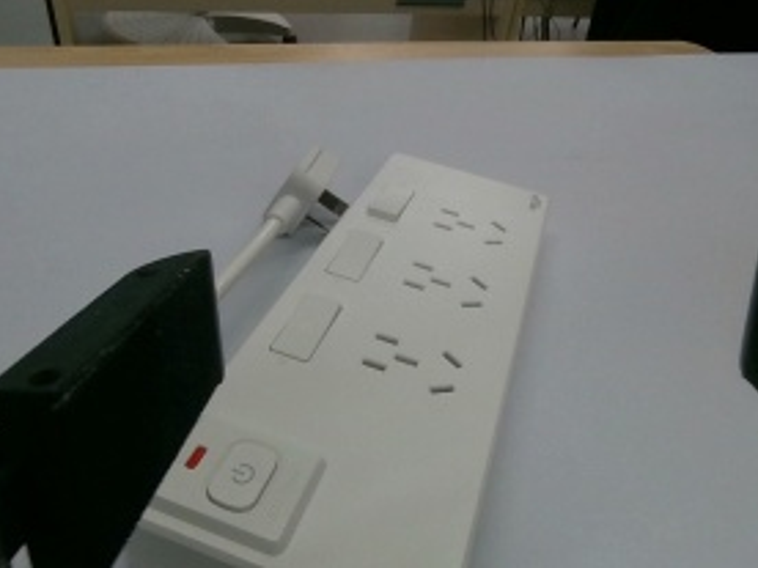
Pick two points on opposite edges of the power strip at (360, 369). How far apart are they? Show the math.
Physical size ~ 8.5 cm
Endpoints: (246, 341), (502, 405)
Size in the image = sqrt((502 - 246)**2 + (405 - 341)**2) = 264 px
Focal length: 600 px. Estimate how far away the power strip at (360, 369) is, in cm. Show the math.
Distance = focal length * physical size / size in the image = 600 * 8.5 / 264 = 19.3 cm
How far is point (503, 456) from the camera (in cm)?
20.1
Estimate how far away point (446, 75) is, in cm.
48.2
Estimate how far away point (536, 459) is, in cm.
20.2
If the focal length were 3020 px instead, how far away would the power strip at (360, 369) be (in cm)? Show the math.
Distance = focal length * physical size / size in the image = 3020 * 8.5 / 264 = 97.2 cm
